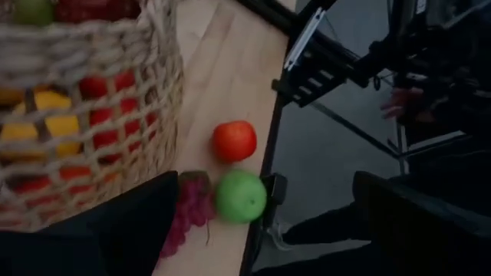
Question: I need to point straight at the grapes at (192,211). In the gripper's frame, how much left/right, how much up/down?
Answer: left by 3.5 inches; down by 6.4 inches

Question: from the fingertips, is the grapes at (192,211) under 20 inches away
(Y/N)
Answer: Y

